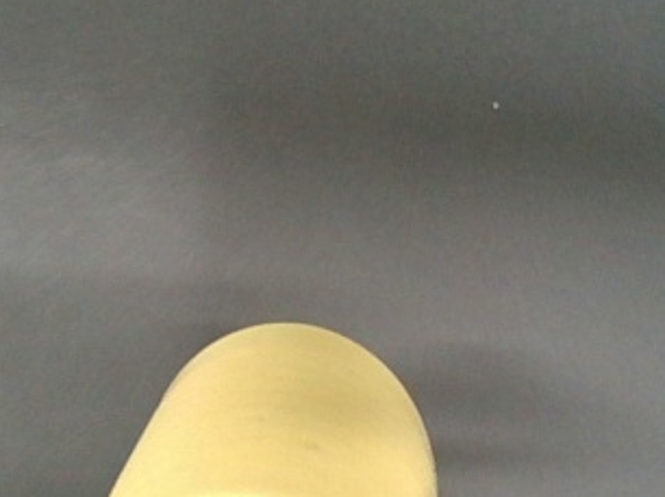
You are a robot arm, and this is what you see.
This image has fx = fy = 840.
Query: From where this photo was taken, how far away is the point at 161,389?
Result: Approx. 0.269 meters.
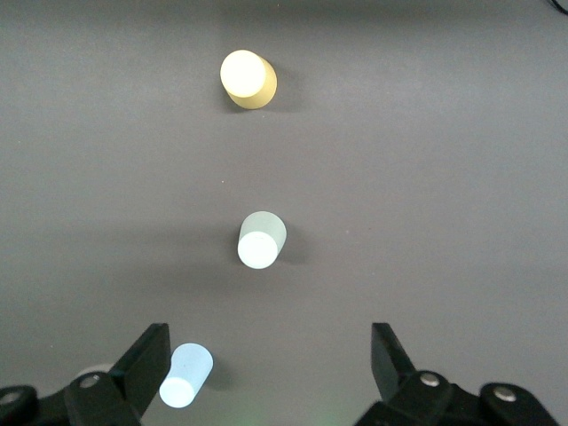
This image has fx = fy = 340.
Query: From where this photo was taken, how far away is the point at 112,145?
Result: Approx. 0.541 meters.
